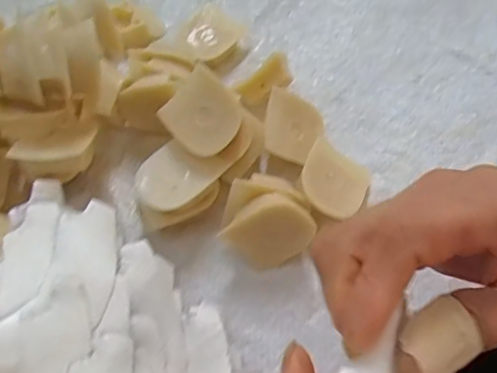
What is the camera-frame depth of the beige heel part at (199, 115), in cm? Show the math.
Edges: (178, 89), (230, 141)
Physical size parallel to the image plane ≈ 4.1 cm
Size in the image = √((230 − 178)² + (141 − 89)²) = 74 px
Focal length ≈ 520 px
Distance from the camera = focal length × physical size ÷ size in the image = 520 × 4.1 ÷ 74 = 28.8 cm
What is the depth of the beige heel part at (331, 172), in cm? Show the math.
Edges: (305, 162), (361, 204)
Physical size parallel to the image plane ≈ 4.0 cm
Size in the image = √((361 − 305)² + (204 − 162)²) = 70 px
Distance from the camera = focal length × physical size ÷ size in the image = 520 × 4.0 ÷ 70 = 29.7 cm
